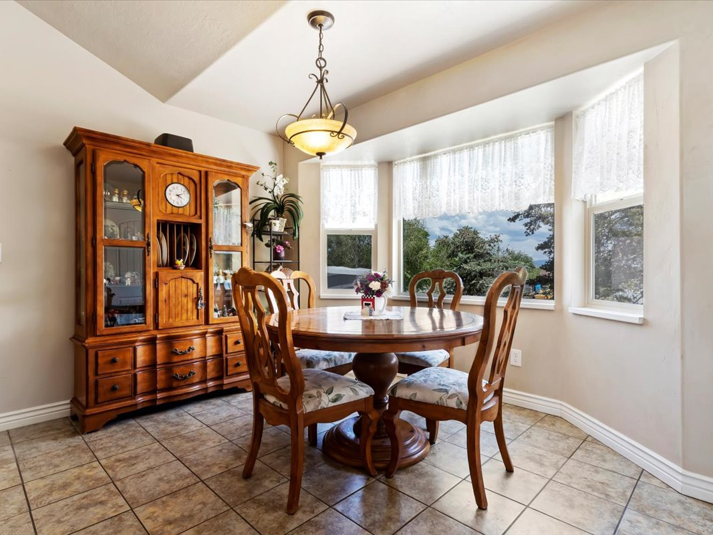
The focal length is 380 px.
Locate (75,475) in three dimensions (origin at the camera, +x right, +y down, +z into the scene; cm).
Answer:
(-145, 107, 195)

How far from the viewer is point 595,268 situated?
2577 millimetres

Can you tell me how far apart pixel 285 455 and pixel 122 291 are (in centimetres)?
164

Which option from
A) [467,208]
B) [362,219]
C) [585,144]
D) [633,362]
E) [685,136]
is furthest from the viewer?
[362,219]

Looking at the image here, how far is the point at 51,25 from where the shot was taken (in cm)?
267

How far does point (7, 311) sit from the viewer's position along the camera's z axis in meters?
2.54

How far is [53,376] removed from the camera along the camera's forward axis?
2711 millimetres

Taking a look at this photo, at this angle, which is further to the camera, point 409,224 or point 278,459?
point 409,224

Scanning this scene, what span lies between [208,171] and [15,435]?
220 cm

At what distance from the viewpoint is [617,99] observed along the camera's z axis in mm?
2272

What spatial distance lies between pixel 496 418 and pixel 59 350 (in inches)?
117

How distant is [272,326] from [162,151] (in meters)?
1.81

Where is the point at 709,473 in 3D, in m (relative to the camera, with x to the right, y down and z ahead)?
(1.61, 0.93, 1.70)

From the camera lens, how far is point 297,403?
5.34ft

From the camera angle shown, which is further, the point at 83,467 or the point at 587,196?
the point at 587,196

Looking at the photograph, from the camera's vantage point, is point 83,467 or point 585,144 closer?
point 83,467

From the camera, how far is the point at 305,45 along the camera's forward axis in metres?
2.47

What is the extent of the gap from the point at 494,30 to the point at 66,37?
9.78ft

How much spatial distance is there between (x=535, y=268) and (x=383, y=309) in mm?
1441

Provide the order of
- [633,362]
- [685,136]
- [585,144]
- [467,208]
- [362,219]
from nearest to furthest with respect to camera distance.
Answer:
[685,136], [633,362], [585,144], [467,208], [362,219]

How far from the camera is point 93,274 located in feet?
8.29

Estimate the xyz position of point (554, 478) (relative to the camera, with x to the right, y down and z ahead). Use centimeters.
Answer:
(99, 105, 188)

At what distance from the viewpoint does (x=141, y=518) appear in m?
1.60
